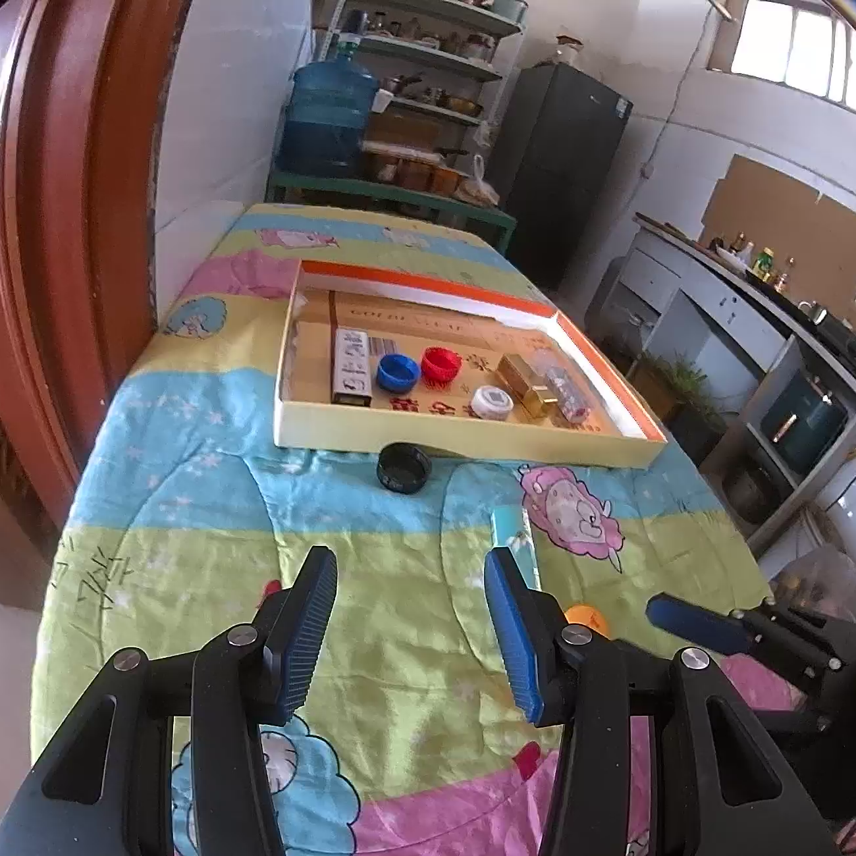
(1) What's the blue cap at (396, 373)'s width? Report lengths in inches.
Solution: 1.2 in
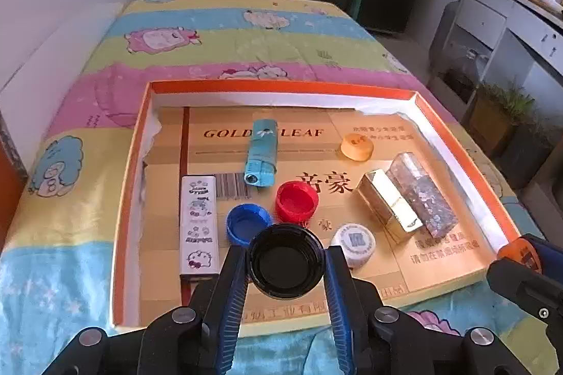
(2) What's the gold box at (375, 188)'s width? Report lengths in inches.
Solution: 1.0 in
